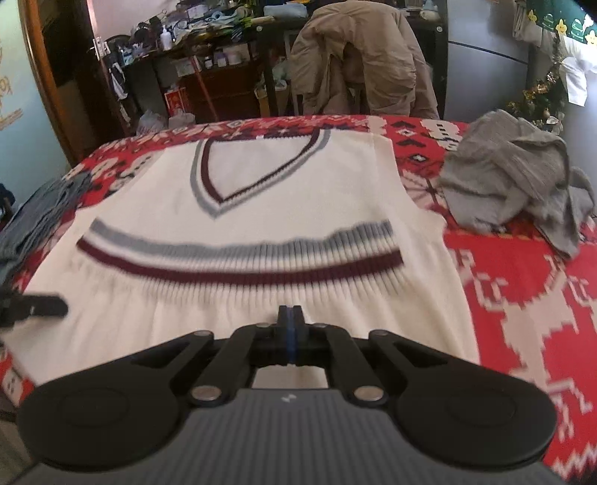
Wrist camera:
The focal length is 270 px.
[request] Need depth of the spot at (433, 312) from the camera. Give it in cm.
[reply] Approximately 15.1 centimeters.
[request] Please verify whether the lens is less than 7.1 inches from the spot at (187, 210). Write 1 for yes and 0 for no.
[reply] 0
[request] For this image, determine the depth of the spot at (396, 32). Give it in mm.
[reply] It's 657 millimeters away.
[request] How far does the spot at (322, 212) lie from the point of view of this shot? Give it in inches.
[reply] Around 9.7 inches.
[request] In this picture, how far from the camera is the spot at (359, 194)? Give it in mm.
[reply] I'd estimate 259 millimeters.
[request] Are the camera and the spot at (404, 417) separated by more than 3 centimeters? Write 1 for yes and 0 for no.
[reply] 1
